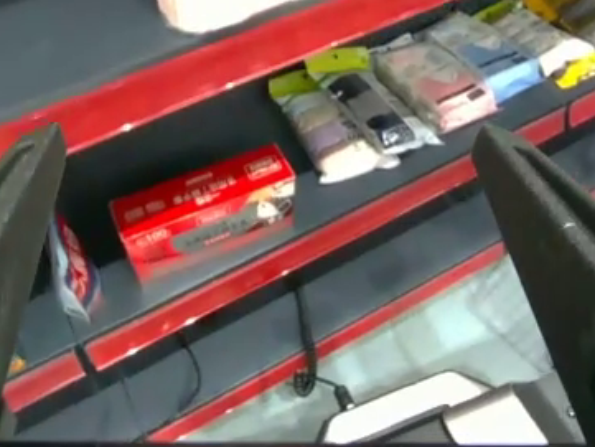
Give me the longest visible dimension of the red box.
232 millimetres
